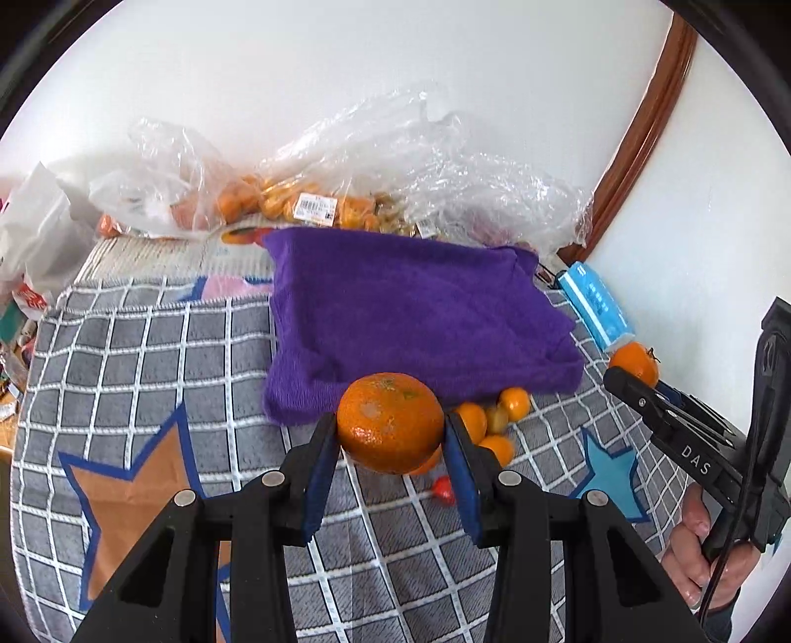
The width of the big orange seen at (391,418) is 0.039 m.
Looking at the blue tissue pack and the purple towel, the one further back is the blue tissue pack.
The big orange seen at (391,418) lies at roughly 0.103 m from the camera.
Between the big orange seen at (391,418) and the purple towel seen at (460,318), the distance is 0.262 m.
